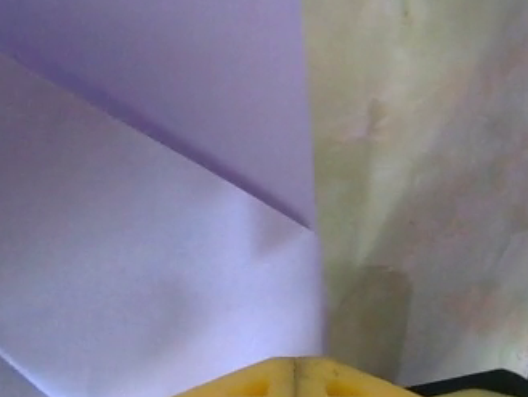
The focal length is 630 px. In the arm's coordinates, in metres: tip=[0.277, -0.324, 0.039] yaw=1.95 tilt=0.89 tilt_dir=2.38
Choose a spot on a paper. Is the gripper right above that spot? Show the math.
Paper: pixel (116, 267)
Where the gripper would land: (198, 306)
Offset right in the picture ≈ -0.016 m
Offset up in the picture ≈ 0.012 m
Picture right, in the arm's axes = (cos(yaw), sin(yaw)) = (cos(1.95), sin(1.95)) = (-0.370, 0.929)
Picture up, in the arm's axes = (-sin(yaw), cos(yaw)) = (-0.929, -0.370)
Move = offset right · picture right + offset up · picture up = -0.016 · (-0.370, 0.929) + 0.012 · (-0.929, -0.370) = (-0.005, -0.019) m
New position = tip + move = (0.277, -0.324) + (-0.005, -0.019) = (0.272, -0.343) m
Distance to move = √((-0.005)² + (-0.019)²) = 0.01965 m
Lined up (within 0.02 m)? 0.01965 < 0.02, so yes
